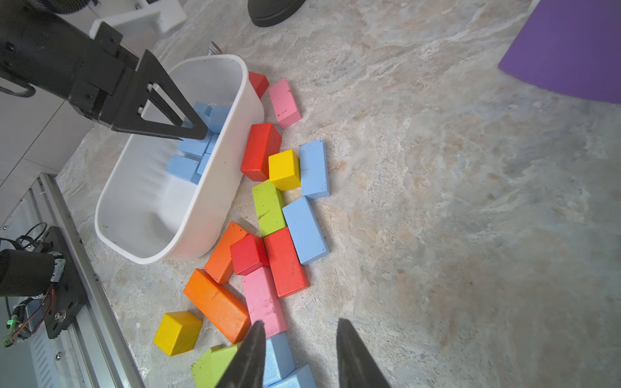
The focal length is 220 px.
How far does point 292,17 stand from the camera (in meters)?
0.36

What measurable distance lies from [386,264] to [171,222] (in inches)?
11.51

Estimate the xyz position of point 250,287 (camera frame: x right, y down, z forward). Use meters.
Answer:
(-0.052, 0.078, 0.224)

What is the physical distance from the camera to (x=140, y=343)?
274mm

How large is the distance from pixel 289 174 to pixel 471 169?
0.17m

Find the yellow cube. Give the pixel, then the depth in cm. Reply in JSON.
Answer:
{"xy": [285, 170], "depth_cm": 23.5}

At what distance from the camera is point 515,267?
0.543 ft

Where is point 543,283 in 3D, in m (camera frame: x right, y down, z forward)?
(0.176, 0.052, 0.157)

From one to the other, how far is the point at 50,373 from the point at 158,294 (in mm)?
207

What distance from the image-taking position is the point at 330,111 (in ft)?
0.90

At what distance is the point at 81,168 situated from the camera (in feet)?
1.55

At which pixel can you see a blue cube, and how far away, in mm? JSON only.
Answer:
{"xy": [279, 353], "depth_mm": 188}

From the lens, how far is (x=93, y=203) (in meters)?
0.41

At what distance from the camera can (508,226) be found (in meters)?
0.17

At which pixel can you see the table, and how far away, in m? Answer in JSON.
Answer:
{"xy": [471, 235], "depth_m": 0.182}

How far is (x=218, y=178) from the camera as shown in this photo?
240mm

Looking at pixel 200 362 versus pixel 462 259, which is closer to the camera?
pixel 462 259

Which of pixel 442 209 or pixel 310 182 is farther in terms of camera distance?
pixel 310 182

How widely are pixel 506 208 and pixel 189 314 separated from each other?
328 mm

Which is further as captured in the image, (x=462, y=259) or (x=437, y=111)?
(x=437, y=111)
